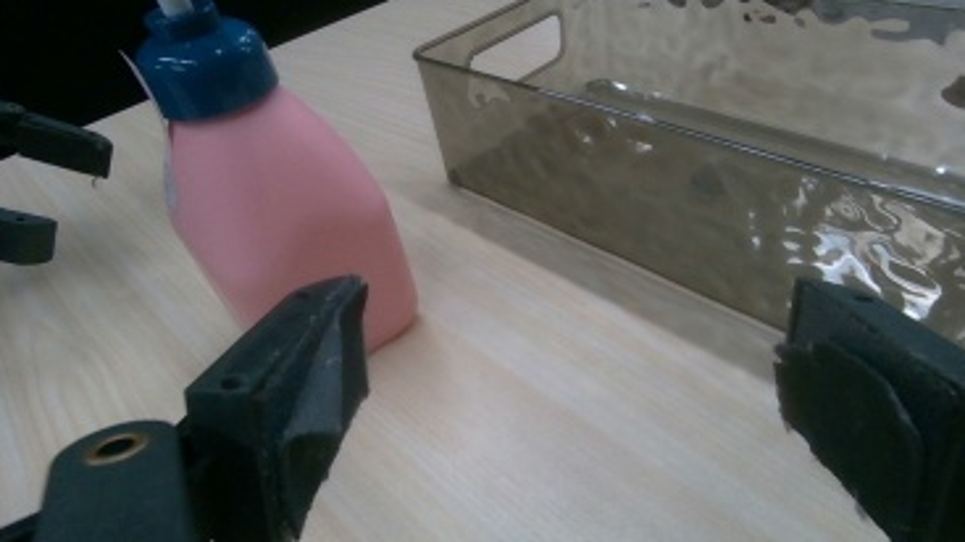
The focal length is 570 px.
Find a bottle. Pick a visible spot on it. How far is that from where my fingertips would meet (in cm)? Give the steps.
Where the fingertips would meet: at (564, 301), depth ≈ 11.2 cm
Bottle: at (277, 206), depth ≈ 18.3 cm
Ahead = object depth - fingertip depth = 18.3 - 11.2 = 7.1 cm
Right of the fingertips ≈ -8.7 cm
Down from the fingertips ≈ -2.6 cm
Straight-line distance = sqrt(ahead^2 + right^2 + down^2) = sqrt(7.1^2 + (-8.7)^2 + (-2.6)^2) = 11.5 cm
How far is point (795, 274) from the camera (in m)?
0.204
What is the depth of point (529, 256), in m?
0.278
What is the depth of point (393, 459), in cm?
20.6
